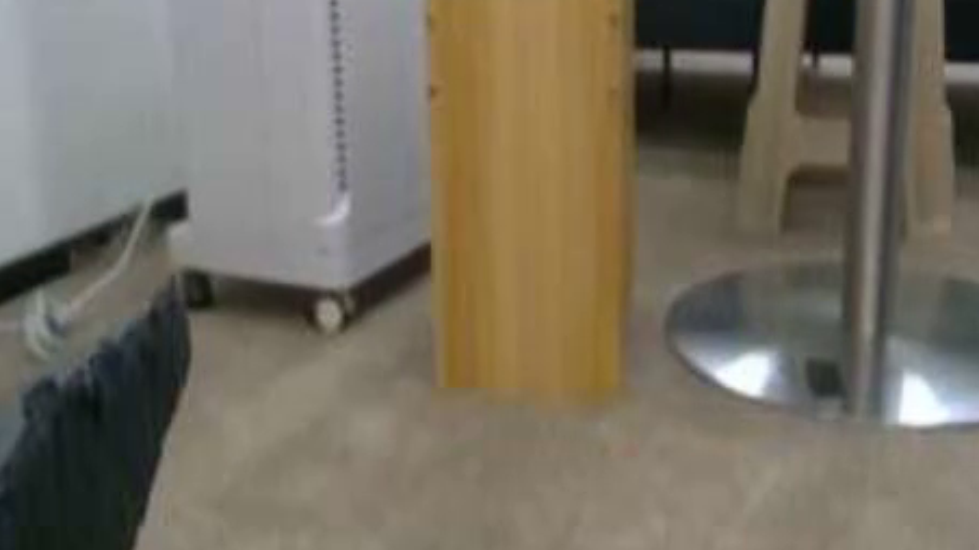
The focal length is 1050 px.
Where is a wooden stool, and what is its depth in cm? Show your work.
Location: (531, 7)
Opposite edges: (434, 165), (631, 165)
Span in the image = 631 − 434 = 197 px
Real span ≈ 23.9 cm
Distance = focal length × real span ÷ span in the image = 1050 × 23.9 ÷ 197 = 127.4 cm
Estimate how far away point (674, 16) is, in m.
2.509
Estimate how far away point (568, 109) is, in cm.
123.6
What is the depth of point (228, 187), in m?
1.549
